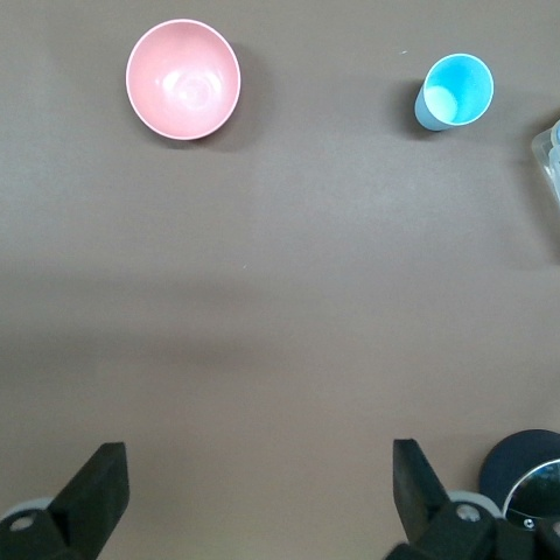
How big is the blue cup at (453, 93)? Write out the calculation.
Actual size ≈ 8.5 cm
Opposite edges: (424, 79), (486, 110)
Size in pixels = √((486 − 424)² + (110 − 79)²) = 69 px
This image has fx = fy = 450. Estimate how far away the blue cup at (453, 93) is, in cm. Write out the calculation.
Distance from the camera = focal length × actual size / size in pixels = 450 × 8.5 / 69 = 55.4 cm
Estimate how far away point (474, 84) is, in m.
0.53
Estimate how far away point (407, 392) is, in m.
0.62
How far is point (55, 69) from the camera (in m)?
0.57
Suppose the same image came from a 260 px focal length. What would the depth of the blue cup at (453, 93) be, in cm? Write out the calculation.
Distance from the camera = focal length × actual size / size in pixels = 260 × 8.5 / 69 = 32.0 cm
